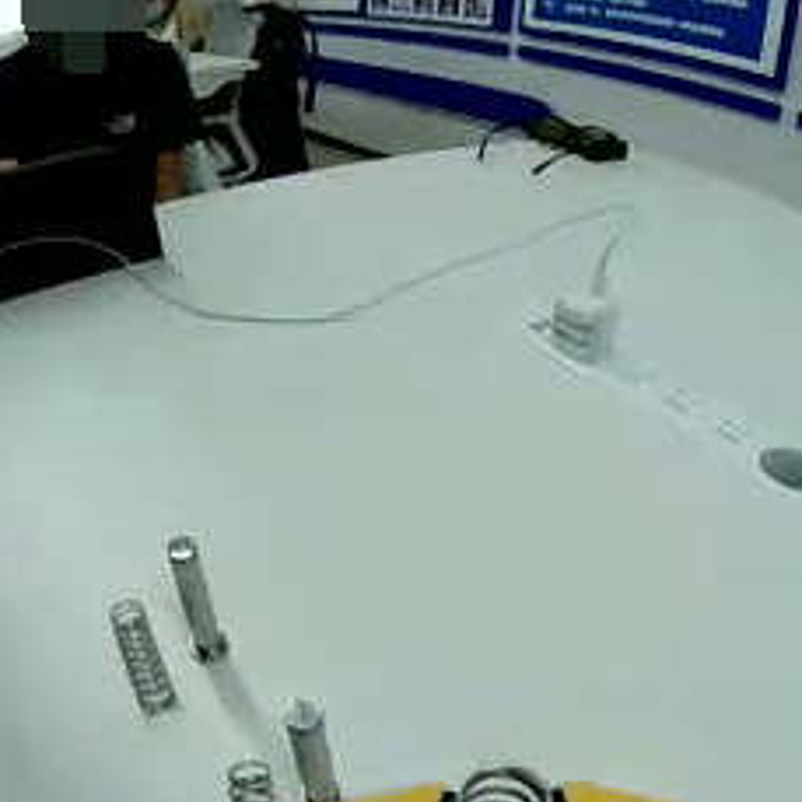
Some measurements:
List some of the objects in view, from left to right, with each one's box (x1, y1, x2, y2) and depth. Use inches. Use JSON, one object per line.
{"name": "silver metal pin", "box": [168, 536, 231, 662], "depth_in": 10.7}
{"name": "white charger plug", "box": [550, 238, 616, 364], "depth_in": 18.9}

